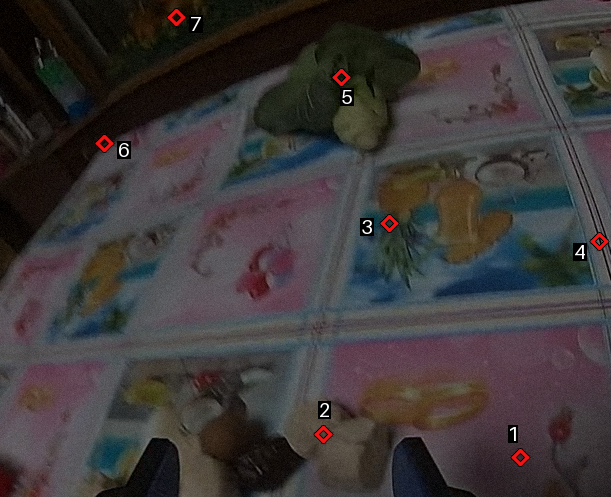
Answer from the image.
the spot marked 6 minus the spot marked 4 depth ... 1.213 metres.
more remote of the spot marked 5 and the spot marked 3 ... The spot marked 5.
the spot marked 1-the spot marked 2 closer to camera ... The spot marked 1.
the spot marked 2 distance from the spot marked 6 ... 1.469 metres.
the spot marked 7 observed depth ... 1.173 metres.
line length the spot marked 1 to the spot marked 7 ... 1.343 metres.
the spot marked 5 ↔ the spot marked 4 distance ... 0.210 metres.
